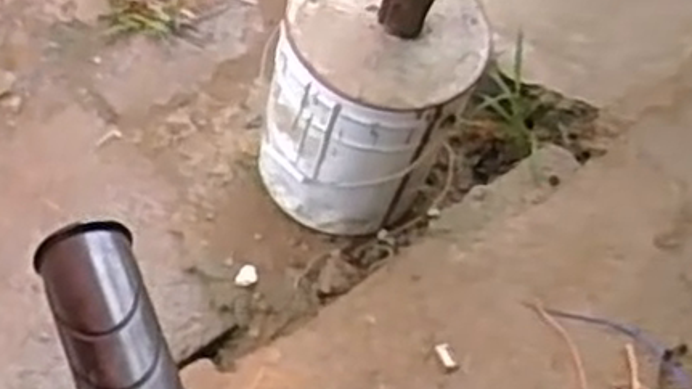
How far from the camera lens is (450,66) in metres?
1.503

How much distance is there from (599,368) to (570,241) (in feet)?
0.676

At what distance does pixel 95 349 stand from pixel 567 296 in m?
1.277

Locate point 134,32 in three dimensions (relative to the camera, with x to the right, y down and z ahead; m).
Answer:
(-0.393, -0.299, 1.951)

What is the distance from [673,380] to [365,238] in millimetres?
527

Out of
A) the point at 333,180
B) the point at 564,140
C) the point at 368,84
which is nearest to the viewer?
the point at 368,84

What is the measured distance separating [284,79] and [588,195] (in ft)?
1.659

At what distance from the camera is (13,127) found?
1.853 meters

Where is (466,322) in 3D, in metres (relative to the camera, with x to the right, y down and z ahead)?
(0.167, 0.178, 1.508)

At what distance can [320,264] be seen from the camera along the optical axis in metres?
1.724

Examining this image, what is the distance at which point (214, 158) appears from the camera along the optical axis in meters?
1.829

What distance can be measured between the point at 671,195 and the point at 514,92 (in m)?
0.307

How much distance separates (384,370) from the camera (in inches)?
57.10

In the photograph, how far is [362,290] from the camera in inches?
60.16

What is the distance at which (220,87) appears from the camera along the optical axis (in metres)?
1.928

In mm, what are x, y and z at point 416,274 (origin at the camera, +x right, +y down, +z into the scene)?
(100, 113, 1537)

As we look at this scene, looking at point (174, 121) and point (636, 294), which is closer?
point (636, 294)

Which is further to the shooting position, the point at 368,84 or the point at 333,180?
the point at 333,180

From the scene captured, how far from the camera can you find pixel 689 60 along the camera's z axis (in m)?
1.852

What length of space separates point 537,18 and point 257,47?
511 millimetres

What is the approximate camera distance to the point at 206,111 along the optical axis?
1895 mm

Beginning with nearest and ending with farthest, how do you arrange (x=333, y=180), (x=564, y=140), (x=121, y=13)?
(x=333, y=180), (x=564, y=140), (x=121, y=13)

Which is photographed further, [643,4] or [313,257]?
[643,4]
